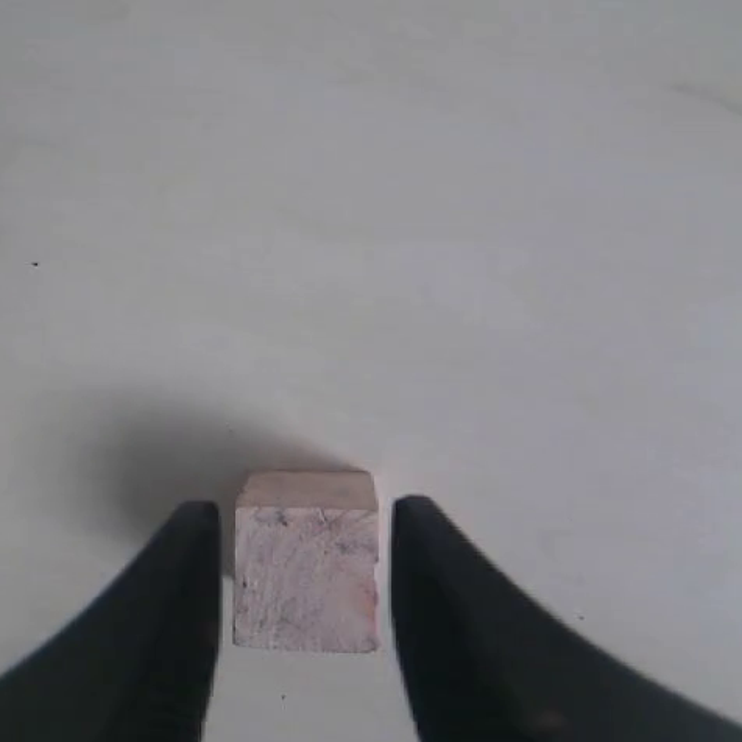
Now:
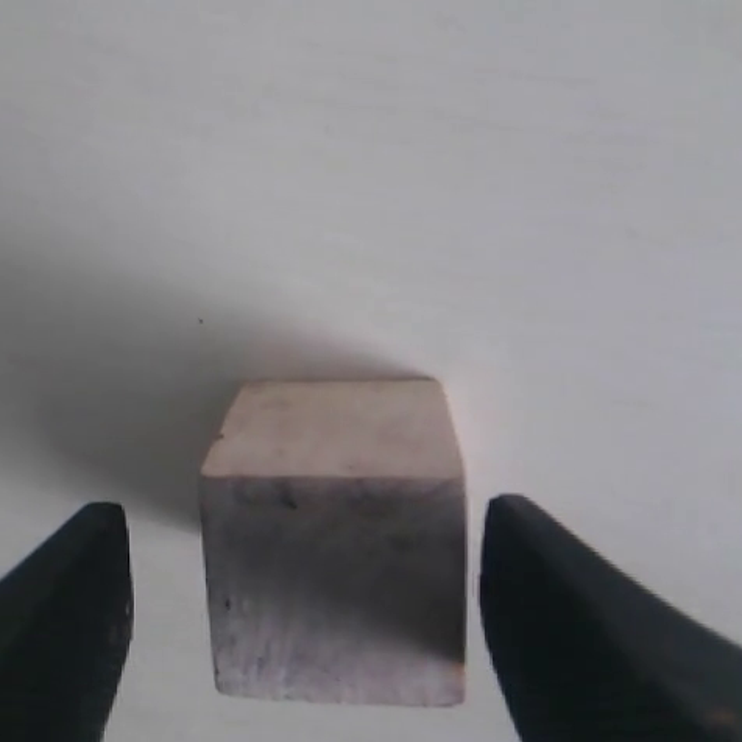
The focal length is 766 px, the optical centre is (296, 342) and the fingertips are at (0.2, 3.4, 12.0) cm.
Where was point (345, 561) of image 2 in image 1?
[312, 558]
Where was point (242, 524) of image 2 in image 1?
[257, 535]
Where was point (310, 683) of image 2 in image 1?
[289, 636]
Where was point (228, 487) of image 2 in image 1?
[251, 512]
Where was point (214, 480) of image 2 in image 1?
[243, 508]
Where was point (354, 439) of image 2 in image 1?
[319, 494]
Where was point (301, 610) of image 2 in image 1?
[286, 589]
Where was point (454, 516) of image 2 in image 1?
[372, 533]
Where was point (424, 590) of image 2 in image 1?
[355, 576]
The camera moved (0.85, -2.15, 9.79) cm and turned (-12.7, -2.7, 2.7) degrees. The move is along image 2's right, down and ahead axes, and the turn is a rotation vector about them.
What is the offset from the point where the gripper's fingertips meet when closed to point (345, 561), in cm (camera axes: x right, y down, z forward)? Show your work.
In image 1: (312, 558)
Lens distortion: small
Without the rotation = (312, 558) rotated by (12.7, 2.7, -2.7) degrees = (353, 381)
Disparity in y = 381 − 561 = -180 px
Pixels from centre = 381 − 342 = 39 px
Depth = (focal length × move down − pixels from centre × move ahead) / disparity = (766 × (-2.15) − 39 × 9.79) / (-180) = (-1646.9 − 381.81) / (-180) = -2028.71 / (-180) = 11.3 cm
Right of the camera = (x − centre x) × depth / focal length = (345 − 296) × 11.3 / 766 = 0.7 cm
Down from the camera = (y − centre y) × depth / focal length = (561 − 342) × 11.3 / 766 = 3.2 cm
Offset = (right, down, depth) − fingertips = (0.7, 3.2, 11.3) − (0.2, 3.4, 12.0) = (0.5, -0.2, -0.7) cm
Between the fingers? yes
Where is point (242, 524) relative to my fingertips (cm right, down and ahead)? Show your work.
In image 1: (257, 535)
Lens distortion: small
Without the rotation = (257, 535) rotated by (12.7, 2.7, -2.7) degrees = (299, 362)
Disparity in y = 362 − 524 = -162 px
Pixels from centre = 362 − 342 = 20 px
Depth = (focal length × move down − pixels from centre × move ahead) / disparity = (766 × (-2.15) − 20 × 9.79) / (-162) = (-1646.9 − 195.8) / (-162) = -1842.7 / (-162) = 11.4 cm
Right of the camera = (x − centre x) × depth / focal length = (242 − 296) × 11.4 / 766 = -0.8 cm
Down from the camera = (y − centre y) × depth / focal length = (524 − 342) × 11.4 / 766 = 2.7 cm
Offset = (right, down, depth) − fingertips = (-0.8, 2.7, 11.4) − (0.2, 3.4, 12.0) = (-1.0, -0.7, -0.6) cm
Between the fingers? yes
